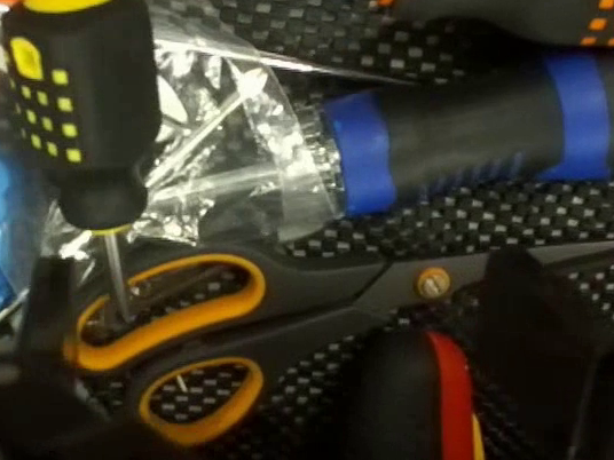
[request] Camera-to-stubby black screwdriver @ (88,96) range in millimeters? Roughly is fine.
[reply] 165 millimetres
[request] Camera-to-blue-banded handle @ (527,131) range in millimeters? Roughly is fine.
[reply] 218 millimetres
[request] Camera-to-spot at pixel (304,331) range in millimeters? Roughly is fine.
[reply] 252 millimetres
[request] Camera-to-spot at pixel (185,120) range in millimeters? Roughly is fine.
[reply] 216 millimetres
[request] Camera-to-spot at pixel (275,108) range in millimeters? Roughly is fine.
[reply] 218 millimetres
